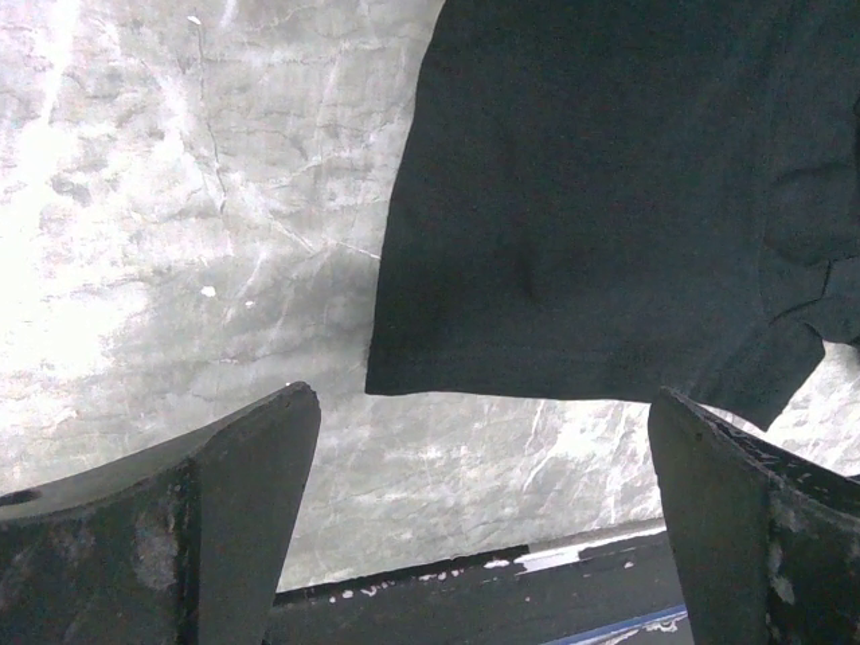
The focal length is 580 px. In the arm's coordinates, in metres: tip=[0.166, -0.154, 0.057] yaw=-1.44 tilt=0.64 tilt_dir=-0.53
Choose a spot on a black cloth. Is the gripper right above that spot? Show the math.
Black cloth: pixel (716, 182)
Going straight down, the gripper lands at: (425, 328)
Error right in the picture ≈ 0.110 m
Error up in the picture ≈ 0.041 m
Picture right, in the arm's axes = (cos(yaw), sin(yaw)) = (cos(-1.44), sin(-1.44)) = (0.130, -0.991)
Picture up, in the arm's axes = (-sin(yaw), cos(yaw)) = (0.991, 0.130)
Move = error right × picture right + error up × picture up = 0.110 × (0.130, -0.991) + 0.041 × (0.991, 0.130) = (0.055, -0.104) m
New position = tip + move = (0.166, -0.154) + (0.055, -0.104) = (0.221, -0.258) m
Distance to move = √(0.055² + (-0.104)²) = 0.118 m
Lined up (within 0.02 m)? 0.118 ≥ 0.02, so no
